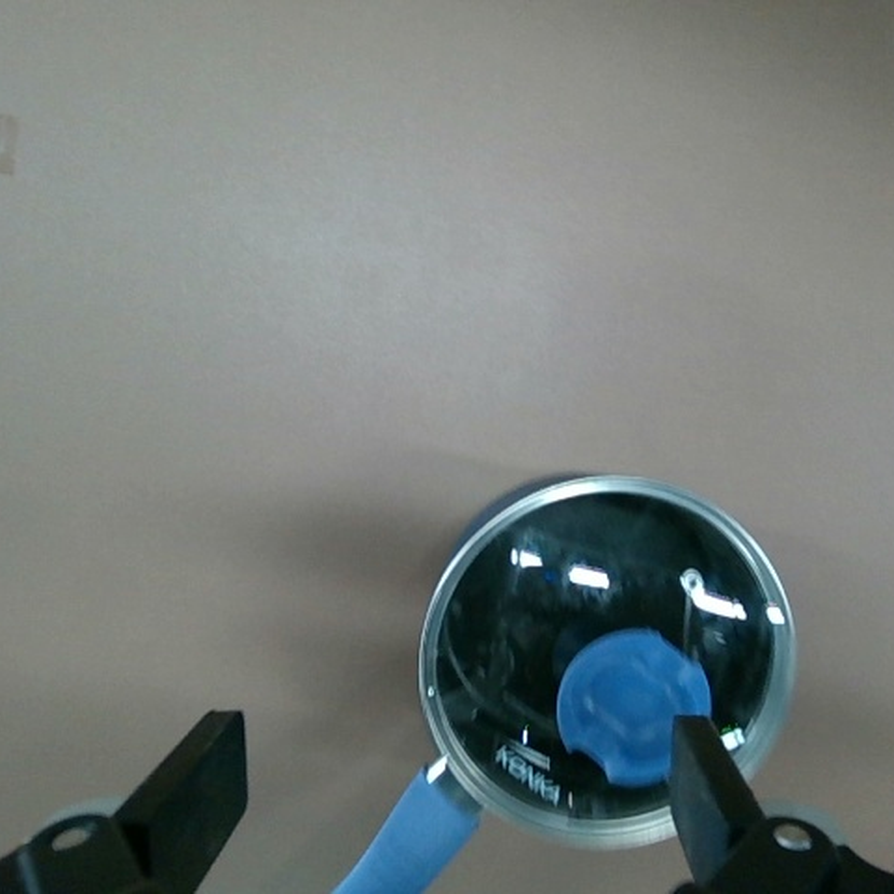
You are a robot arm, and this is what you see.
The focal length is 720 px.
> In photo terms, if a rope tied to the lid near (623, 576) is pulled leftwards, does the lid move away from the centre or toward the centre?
toward the centre
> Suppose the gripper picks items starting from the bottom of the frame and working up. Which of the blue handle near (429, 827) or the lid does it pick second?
the lid
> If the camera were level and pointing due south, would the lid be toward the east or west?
west
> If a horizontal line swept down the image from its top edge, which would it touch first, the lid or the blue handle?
the lid
